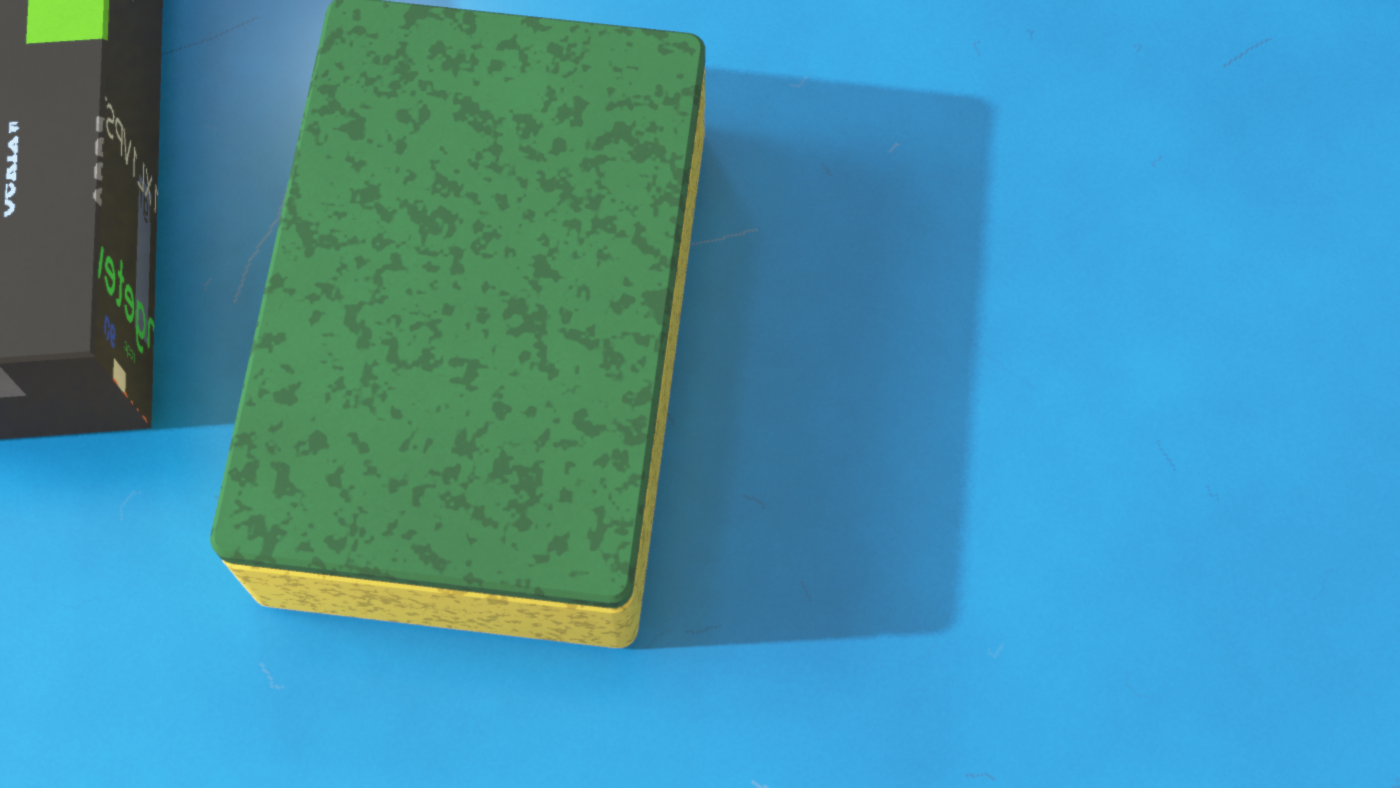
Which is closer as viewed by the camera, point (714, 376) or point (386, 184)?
point (386, 184)

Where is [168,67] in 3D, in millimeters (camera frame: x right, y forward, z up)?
(-114, 403, 70)

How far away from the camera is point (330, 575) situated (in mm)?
331

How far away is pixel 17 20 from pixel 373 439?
0.366ft

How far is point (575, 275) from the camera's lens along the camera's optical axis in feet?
1.14

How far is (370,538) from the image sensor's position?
32.8 centimetres

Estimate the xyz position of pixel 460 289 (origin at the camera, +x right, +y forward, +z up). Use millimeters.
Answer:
(-44, 345, 19)

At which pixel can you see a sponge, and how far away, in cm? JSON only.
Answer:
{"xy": [470, 325], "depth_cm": 34.2}

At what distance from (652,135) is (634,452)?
6.3 cm

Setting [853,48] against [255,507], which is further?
[853,48]

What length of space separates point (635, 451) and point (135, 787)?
11.3cm

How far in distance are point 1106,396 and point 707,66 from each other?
11.0 centimetres

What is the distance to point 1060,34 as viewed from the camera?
16.03 inches

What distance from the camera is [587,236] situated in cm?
34.9

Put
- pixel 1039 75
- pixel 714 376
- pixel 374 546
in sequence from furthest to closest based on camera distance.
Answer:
1. pixel 1039 75
2. pixel 714 376
3. pixel 374 546

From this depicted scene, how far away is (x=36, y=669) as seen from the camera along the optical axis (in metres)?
0.36

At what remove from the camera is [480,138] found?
1.168 feet

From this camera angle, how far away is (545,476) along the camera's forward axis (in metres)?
0.33
